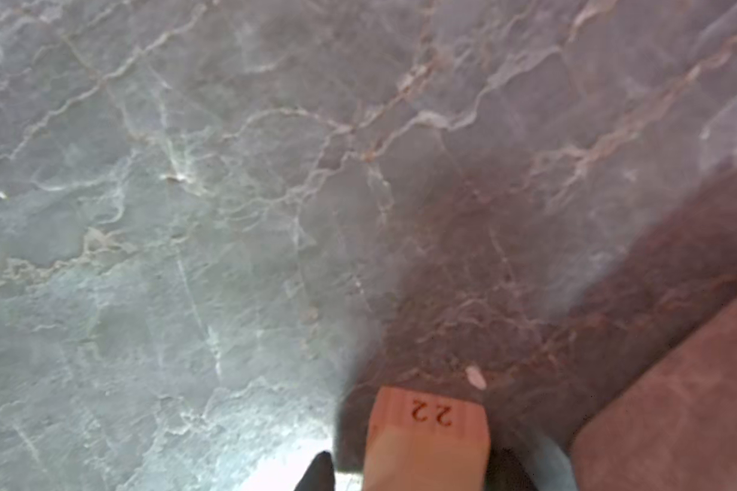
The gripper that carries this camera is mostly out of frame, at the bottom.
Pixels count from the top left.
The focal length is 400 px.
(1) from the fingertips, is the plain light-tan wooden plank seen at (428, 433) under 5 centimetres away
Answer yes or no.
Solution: yes
